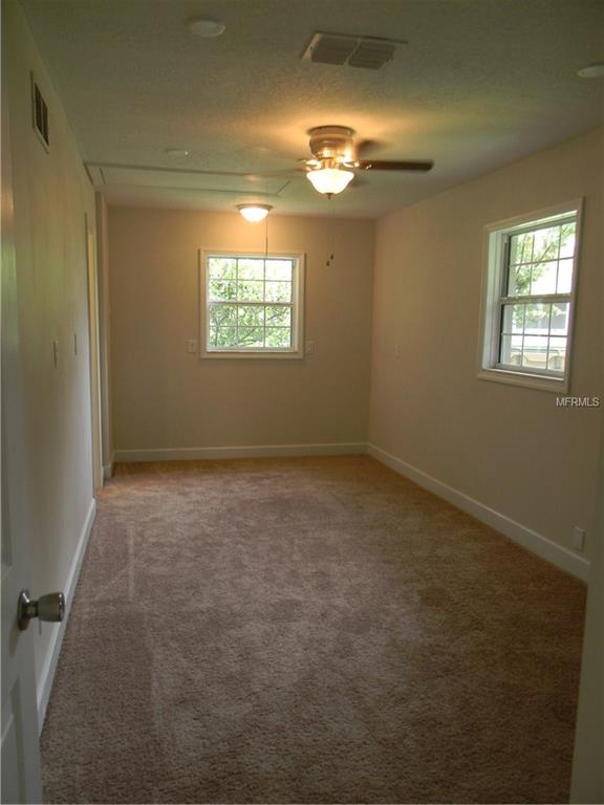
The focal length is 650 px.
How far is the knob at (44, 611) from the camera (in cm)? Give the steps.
Endpoints: (17, 611), (65, 611)
True span ≈ 8.0 cm
Span in the image = 65 − 17 = 48 px
Depth = focal length × true span ÷ span in the image = 650 × 8.0 ÷ 48 = 108.3 cm
